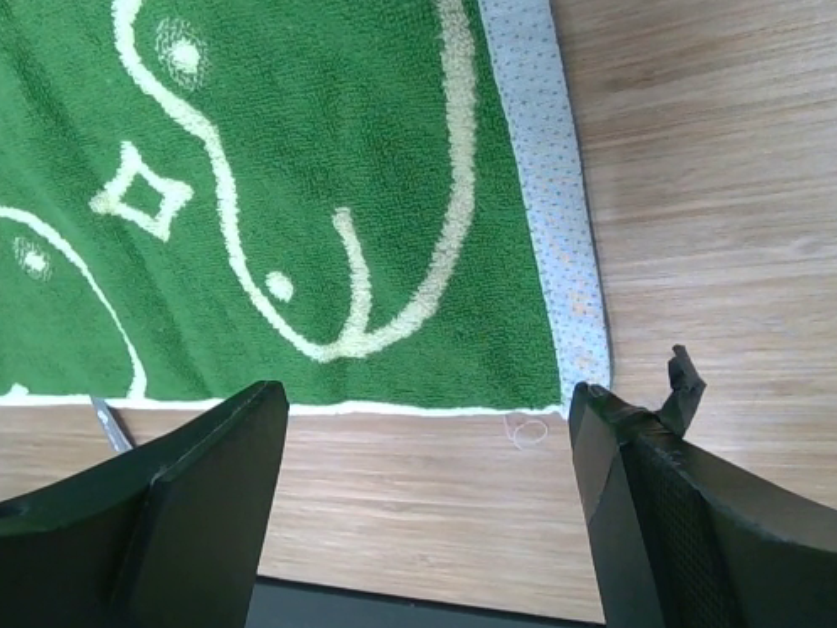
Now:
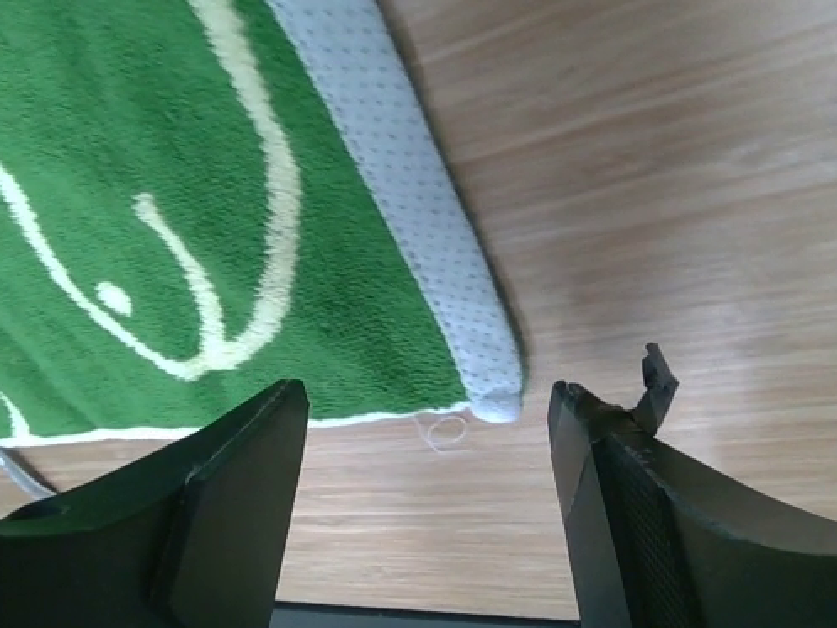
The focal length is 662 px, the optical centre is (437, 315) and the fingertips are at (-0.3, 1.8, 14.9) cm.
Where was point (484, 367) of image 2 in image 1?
[581, 377]
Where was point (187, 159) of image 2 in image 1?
[390, 186]
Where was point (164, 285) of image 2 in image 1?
[328, 280]
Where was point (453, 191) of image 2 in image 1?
[591, 239]
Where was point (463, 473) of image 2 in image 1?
[531, 472]
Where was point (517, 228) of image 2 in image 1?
[630, 274]
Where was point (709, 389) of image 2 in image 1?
[748, 418]
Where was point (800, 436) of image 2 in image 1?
[813, 465]
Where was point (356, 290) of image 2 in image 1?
[491, 304]
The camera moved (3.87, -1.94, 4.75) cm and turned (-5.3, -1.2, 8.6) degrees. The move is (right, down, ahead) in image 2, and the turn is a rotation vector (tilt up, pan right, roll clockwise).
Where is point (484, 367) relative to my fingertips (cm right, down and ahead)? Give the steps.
In image 1: (581, 377)
Lens distortion: small
Without the rotation = (581, 377) rotated by (5.3, 1.2, -8.6) degrees = (598, 293)
Disparity in x = 598 − 484 = 114 px
Pixels from centre = 598 − 437 = 161 px
Depth = (focal length × move right − pixels from centre × move ahead) ÷ disparity = (662 × 3.87 − 161 × 4.75) ÷ 114 = (2561.94 − 764.75) ÷ 114 = 1797.19 ÷ 114 = 15.8 cm
Right of the camera = (x − centre x) × depth ÷ focal length = (484 − 437) × 15.8 ÷ 662 = 1.1 cm
Down from the camera = (y − centre y) × depth ÷ focal length = (367 − 315) × 15.8 ÷ 662 = 1.2 cm
Offset = (right, down, depth) − fingertips = (1.1, 1.2, 15.8) − (-0.3, 1.8, 14.9) = (1.4, -0.6, 0.9) cm
If I closed now, would that point be between the fingertips? maybe
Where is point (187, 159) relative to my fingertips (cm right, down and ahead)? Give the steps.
In image 1: (390, 186)
Lens distortion: small
Without the rotation = (390, 186) rotated by (5.3, 1.2, -8.6) degrees = (379, 129)
Disparity in x = 379 − 187 = 192 px
Pixels from centre = 379 − 437 = -58 px
Depth = (focal length × move right − pixels from centre × move ahead) ÷ disparity = (662 × 3.87 − (-58) × 4.75) ÷ 192 = (2561.94 − (-275.5)) ÷ 192 = 2837.44 ÷ 192 = 14.8 cm
Right of the camera = (x − centre x) × depth ÷ focal length = (187 − 437) × 14.8 ÷ 662 = -5.6 cm
Down from the camera = (y − centre y) × depth ÷ focal length = (159 − 315) × 14.8 ÷ 662 = -3.5 cm
Offset = (right, down, depth) − fingertips = (-5.6, -3.5, 14.8) − (-0.3, 1.8, 14.9) = (-5.3, -5.3, -0.1) cm
If I closed now, would that point be between the fingertips? no
